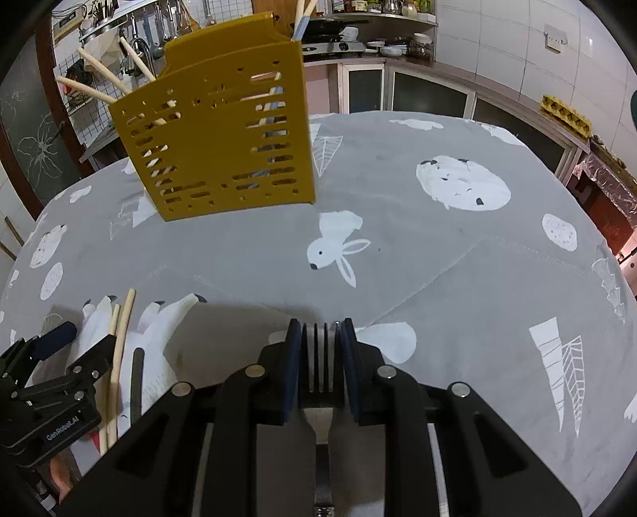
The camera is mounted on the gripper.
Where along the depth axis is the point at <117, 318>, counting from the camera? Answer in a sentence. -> It's 13.9 centimetres away.
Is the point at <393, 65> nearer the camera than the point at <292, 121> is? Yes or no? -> no
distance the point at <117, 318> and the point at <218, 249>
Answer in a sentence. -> They're about 10.3 centimetres apart.
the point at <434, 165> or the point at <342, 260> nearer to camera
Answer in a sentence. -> I'd say the point at <342, 260>.
